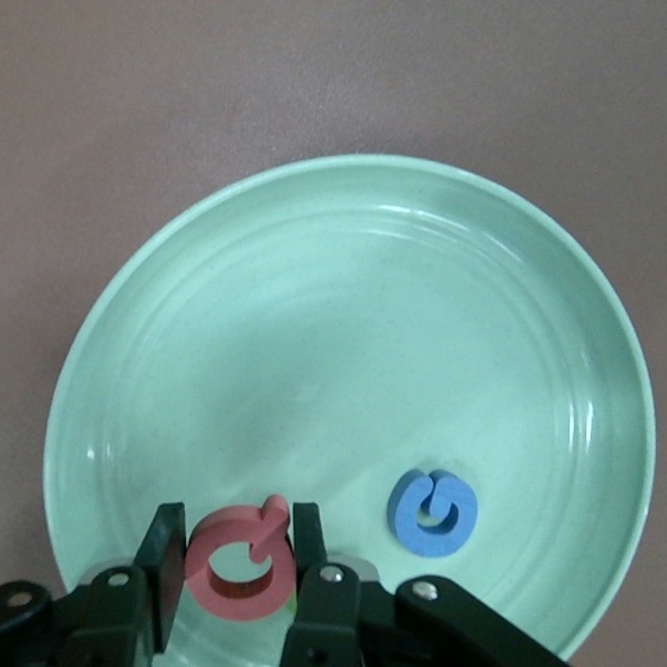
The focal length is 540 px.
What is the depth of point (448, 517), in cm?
19.6
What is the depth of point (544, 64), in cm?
18.9
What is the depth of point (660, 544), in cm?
21.4
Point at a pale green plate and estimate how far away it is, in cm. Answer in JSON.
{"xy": [381, 321], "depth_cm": 18.8}
